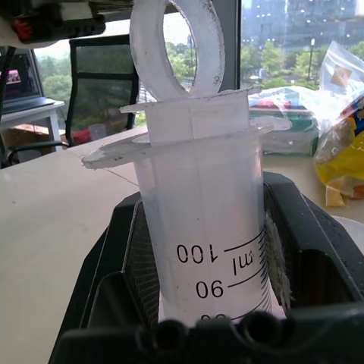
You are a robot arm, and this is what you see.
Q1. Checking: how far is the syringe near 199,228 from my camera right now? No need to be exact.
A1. 74 millimeters

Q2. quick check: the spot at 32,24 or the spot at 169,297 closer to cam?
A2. the spot at 169,297

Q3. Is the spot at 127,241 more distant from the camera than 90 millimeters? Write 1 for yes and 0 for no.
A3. 0

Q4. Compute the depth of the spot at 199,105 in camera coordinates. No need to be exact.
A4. 68 millimeters

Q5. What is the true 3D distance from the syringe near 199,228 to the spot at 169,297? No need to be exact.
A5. 26 millimeters

